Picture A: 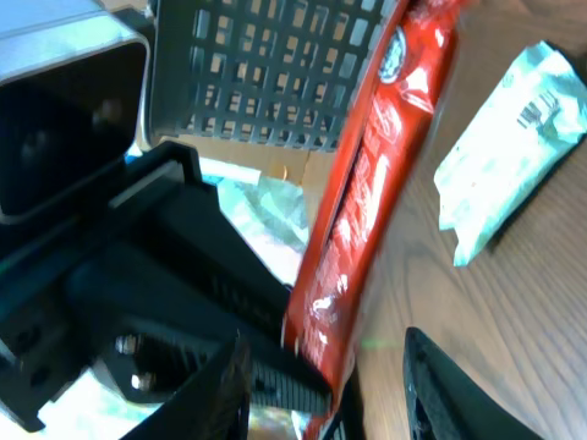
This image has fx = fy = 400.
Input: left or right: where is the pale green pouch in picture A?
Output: Right
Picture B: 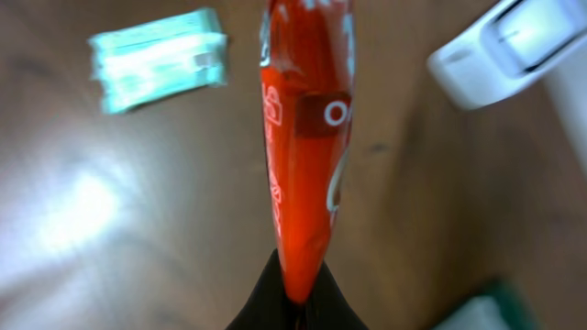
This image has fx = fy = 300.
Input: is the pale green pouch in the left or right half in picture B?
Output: Left
